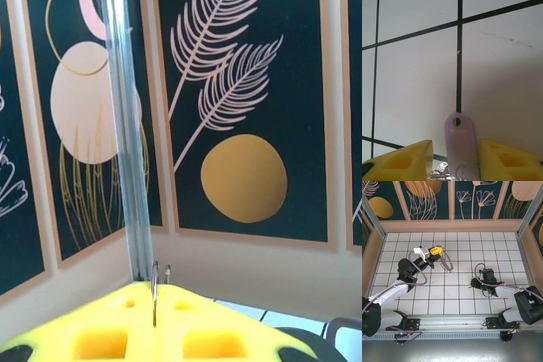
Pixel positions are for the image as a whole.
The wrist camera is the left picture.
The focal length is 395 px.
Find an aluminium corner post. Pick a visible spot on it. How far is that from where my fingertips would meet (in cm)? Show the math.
Where the fingertips would meet: pixel (152, 304), depth ~ 9.4 cm
Aluminium corner post: pixel (123, 99), depth ~ 87.1 cm
Ahead = object depth - fingertip depth = 87.1 - 9.4 = 77.7 cm
Right of the fingertips ~ -5.1 cm
Down from the fingertips ~ -17.0 cm
Total distance = sqrt(ahead**2 + right**2 + down**2) = sqrt(77.7**2 + (-5.1)**2 + (-17.0)**2) = 79.7 cm
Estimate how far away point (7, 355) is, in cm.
6.2
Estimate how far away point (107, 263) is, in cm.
85.8
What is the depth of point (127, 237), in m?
0.924
